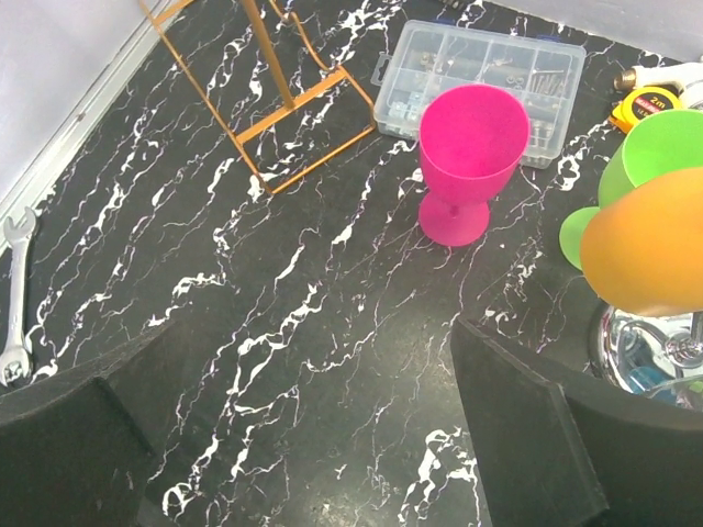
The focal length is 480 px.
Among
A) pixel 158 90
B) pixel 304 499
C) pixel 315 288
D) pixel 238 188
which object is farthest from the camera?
pixel 158 90

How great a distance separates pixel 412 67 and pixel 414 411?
0.377m

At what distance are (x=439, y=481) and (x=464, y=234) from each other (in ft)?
0.818

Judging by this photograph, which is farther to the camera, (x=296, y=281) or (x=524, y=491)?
(x=296, y=281)

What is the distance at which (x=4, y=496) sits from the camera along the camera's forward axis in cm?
6.6

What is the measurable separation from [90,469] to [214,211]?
1.641ft

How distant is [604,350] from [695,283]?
0.750 feet

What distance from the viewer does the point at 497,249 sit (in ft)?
1.681

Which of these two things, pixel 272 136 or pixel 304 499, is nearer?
pixel 304 499

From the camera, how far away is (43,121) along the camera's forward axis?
2.199ft

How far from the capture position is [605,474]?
73 mm

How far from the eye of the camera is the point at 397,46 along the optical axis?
55.4 centimetres

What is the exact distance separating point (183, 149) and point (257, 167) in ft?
0.346

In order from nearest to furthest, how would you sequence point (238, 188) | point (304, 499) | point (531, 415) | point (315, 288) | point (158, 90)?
1. point (531, 415)
2. point (304, 499)
3. point (315, 288)
4. point (238, 188)
5. point (158, 90)

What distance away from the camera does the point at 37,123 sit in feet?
2.177

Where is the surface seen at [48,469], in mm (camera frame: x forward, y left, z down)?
(76, 51, 35)

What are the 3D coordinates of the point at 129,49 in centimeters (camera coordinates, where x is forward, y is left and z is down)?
(68.2, 32.8, -31.5)

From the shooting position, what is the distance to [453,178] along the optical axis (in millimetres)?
365

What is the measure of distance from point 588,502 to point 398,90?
1.715ft

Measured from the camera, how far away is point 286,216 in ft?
1.811

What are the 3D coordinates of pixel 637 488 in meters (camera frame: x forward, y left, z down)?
(0.066, -0.039, 0.030)

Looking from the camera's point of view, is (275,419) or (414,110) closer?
(275,419)

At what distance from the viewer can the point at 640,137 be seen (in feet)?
1.198
